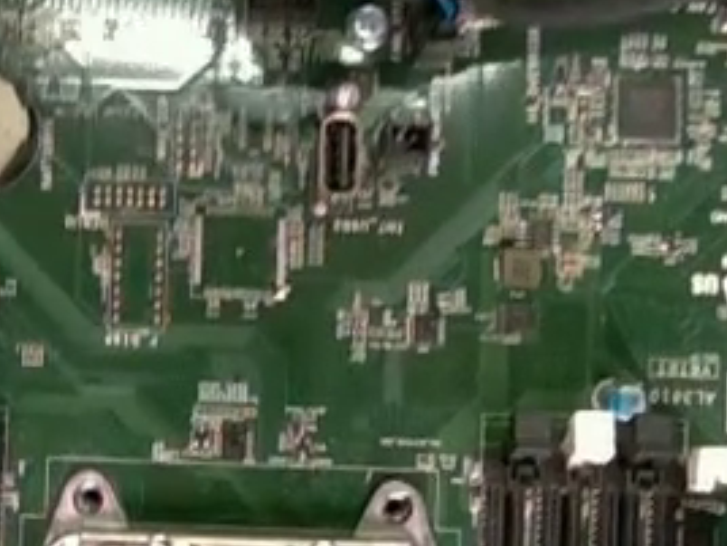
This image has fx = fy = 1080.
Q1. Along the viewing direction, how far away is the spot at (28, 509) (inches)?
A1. 7.3 in.

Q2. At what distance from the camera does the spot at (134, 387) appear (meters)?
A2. 0.191 m.

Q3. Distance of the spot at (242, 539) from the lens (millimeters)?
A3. 187 mm.

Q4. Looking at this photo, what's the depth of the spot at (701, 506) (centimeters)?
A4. 18.8 cm.

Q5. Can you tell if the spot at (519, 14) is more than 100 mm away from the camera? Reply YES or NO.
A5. YES.

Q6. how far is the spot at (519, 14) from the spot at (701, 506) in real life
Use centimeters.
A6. 8.9 cm.

